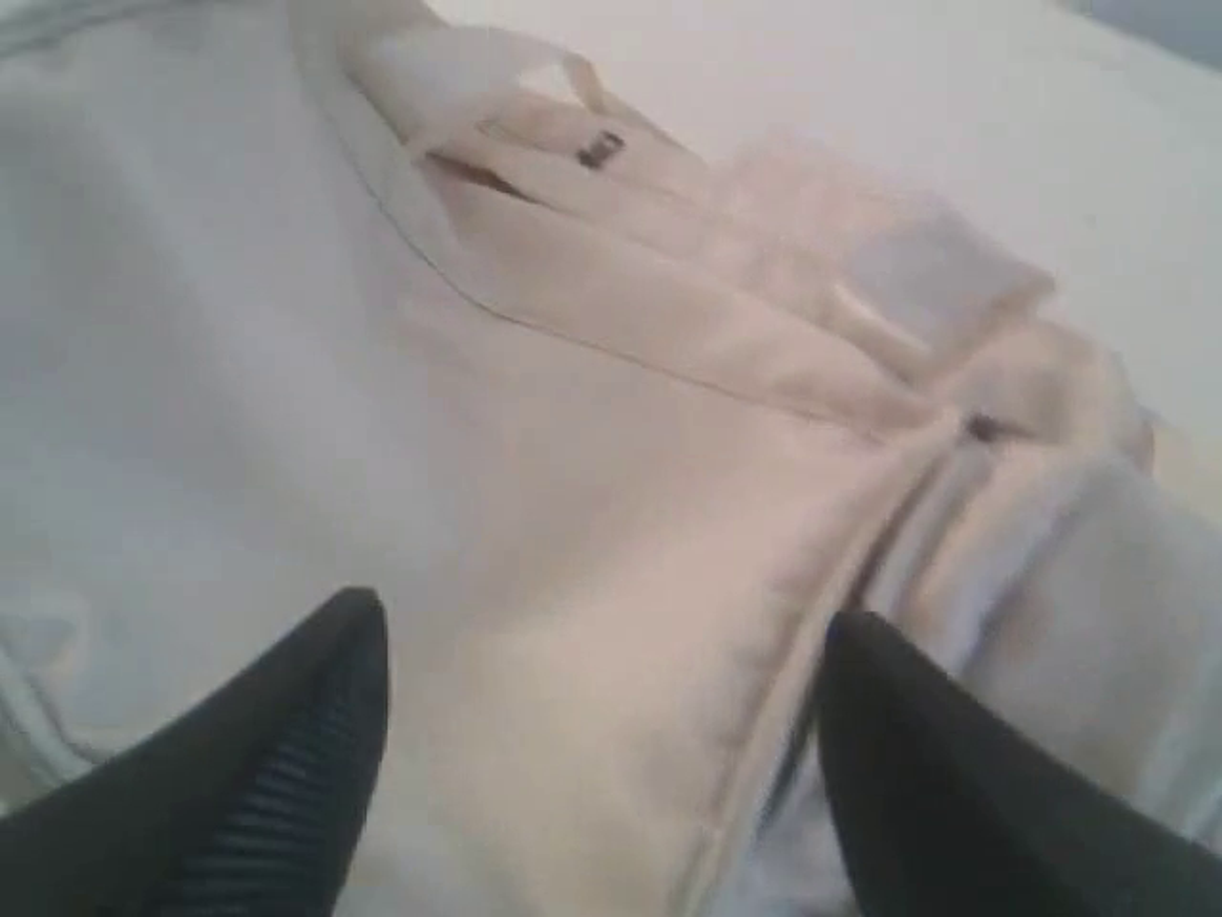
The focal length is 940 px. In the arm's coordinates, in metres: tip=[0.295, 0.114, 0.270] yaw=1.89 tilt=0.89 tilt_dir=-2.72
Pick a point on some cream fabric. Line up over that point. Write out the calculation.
Cream fabric: pixel (718, 371)
Spot straight below the gripper: (676, 863)
Error right in the image ≈ 0.023 m
Error up in the image ≈ 0.159 m
Image right, in the arm's axes = (cos(yaw), sin(yaw)) = (cos(1.89), sin(1.89)) = (-0.314, 0.949)
Image up, in the arm's axes = (-sin(yaw), cos(yaw)) = (-0.949, -0.314)
Move = error right × image right + error up × image up = 0.023 × (-0.314, 0.949) + 0.159 × (-0.949, -0.314) = (-0.158, -0.028) m
New position = tip + move = (0.295, 0.114) + (-0.158, -0.028) = (0.137, 0.086) m
Length of the move = √((-0.158)² + (-0.028)²) = 0.160 m
Lined up to begin with (within 0.02 m)? 0.160 ≥ 0.02, so no
